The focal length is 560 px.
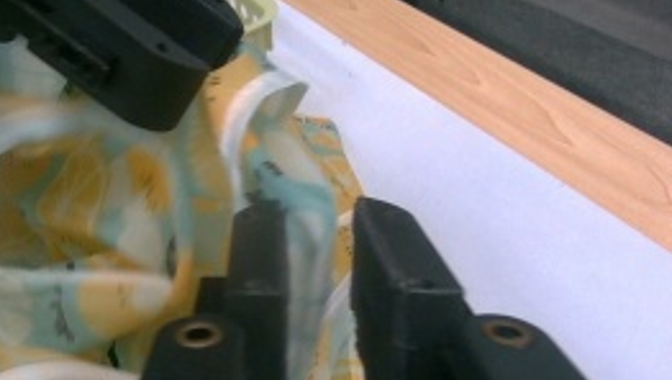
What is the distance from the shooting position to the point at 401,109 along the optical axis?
1.338 ft

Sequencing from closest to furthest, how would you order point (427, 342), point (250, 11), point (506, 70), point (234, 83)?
point (427, 342), point (234, 83), point (250, 11), point (506, 70)

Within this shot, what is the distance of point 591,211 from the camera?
0.349 m

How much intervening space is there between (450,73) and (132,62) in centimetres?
38.4

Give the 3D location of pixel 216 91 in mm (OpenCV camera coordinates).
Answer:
(-31, -26, 144)

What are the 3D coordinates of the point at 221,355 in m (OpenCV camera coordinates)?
(-0.013, 0.019, 0.061)

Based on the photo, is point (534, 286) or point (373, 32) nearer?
point (534, 286)

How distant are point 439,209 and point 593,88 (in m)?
1.212

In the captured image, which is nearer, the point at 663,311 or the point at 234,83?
the point at 234,83

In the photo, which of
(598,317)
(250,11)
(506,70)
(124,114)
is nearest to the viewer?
(124,114)

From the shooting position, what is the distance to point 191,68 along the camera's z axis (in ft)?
0.372

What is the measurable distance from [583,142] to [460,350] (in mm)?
379

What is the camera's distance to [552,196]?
1.168ft

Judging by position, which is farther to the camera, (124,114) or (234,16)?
(234,16)

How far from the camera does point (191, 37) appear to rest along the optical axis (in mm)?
147

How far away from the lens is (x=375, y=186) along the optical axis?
1.184ft

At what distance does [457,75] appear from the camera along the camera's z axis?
0.461 metres

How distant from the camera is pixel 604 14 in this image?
159.4 cm

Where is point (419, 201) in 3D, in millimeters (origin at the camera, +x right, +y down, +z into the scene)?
(50, 7, 352)

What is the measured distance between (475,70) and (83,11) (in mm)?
403

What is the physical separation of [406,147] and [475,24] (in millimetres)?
1299

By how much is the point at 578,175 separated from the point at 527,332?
13.70 inches

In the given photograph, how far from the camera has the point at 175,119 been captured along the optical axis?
0.128 metres
